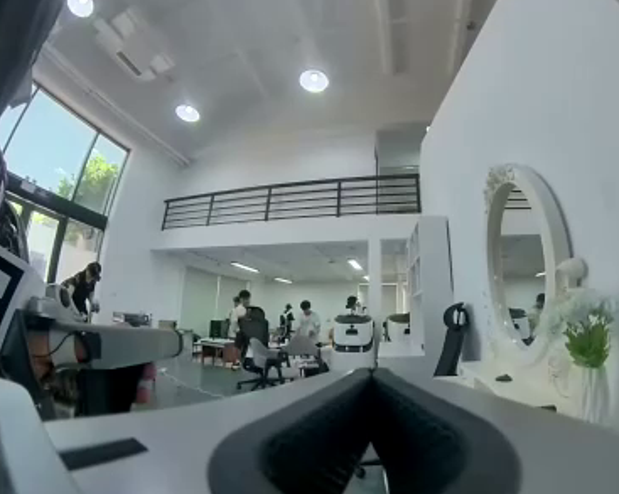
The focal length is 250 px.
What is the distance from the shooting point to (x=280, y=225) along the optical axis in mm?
5012

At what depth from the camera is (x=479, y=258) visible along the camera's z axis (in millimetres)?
1135

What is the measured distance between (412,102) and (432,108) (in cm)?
49.7

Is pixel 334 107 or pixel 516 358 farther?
pixel 334 107

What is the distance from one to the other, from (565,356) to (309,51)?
18.509ft

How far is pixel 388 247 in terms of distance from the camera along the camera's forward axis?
454.0cm

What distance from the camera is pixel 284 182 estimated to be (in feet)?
17.681

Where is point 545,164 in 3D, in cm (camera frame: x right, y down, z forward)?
(64.5, -24.1, 49.2)

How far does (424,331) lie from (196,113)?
6.390m

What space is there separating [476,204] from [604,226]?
0.954m

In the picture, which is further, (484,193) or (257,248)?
(257,248)

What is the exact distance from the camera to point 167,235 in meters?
5.908

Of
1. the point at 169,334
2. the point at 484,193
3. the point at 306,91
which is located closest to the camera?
the point at 169,334

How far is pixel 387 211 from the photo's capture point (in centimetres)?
452.8

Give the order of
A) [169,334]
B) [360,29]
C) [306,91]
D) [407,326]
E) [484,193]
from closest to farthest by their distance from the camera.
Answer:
1. [169,334]
2. [484,193]
3. [407,326]
4. [360,29]
5. [306,91]

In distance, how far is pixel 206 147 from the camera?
21.577 feet

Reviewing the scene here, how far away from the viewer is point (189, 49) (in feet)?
14.212

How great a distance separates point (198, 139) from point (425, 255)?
6695mm

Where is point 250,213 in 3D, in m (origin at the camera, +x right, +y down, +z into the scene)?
(-1.225, -0.688, 5.314)

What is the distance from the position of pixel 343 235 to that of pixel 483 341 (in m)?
3.594

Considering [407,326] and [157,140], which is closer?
[407,326]

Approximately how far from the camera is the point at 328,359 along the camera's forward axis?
11.244 feet

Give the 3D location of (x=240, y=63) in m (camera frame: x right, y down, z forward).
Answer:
(-1.575, -3.689, 4.609)
